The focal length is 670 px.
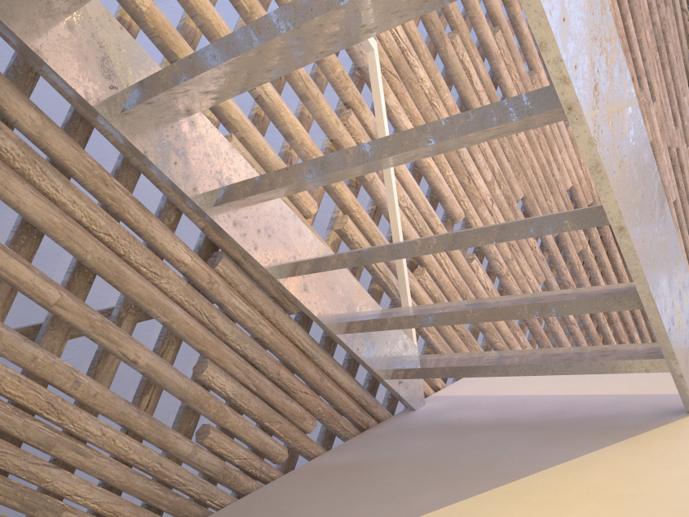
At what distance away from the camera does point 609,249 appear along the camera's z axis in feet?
7.96

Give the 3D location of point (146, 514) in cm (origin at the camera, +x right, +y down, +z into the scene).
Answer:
(-27, 33, 87)

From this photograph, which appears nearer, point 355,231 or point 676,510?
point 676,510

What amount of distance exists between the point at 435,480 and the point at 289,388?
32cm

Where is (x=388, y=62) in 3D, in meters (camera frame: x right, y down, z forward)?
(0.08, -0.33, 1.45)

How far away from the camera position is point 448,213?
1.61 meters

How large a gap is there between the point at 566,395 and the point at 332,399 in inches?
17.2

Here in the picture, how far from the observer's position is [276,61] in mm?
829

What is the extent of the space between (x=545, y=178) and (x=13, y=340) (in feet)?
5.11

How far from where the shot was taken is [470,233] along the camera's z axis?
89 centimetres

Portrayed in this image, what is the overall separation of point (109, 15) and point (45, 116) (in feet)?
0.47

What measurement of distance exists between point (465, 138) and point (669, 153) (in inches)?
98.9

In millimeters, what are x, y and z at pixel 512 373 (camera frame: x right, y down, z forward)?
(277, 179, 1122)

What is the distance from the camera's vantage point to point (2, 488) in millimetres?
730

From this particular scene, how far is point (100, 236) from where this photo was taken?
0.91 m

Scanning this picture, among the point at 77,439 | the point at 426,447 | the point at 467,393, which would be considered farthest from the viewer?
the point at 467,393

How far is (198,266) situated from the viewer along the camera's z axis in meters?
1.01

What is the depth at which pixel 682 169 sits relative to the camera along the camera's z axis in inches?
124

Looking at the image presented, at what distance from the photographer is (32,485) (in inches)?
94.2

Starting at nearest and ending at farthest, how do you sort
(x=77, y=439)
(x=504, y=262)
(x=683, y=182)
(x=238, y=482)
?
(x=77, y=439)
(x=238, y=482)
(x=504, y=262)
(x=683, y=182)

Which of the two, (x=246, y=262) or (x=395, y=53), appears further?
(x=395, y=53)

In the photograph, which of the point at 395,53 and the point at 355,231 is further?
the point at 395,53

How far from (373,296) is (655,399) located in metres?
0.58
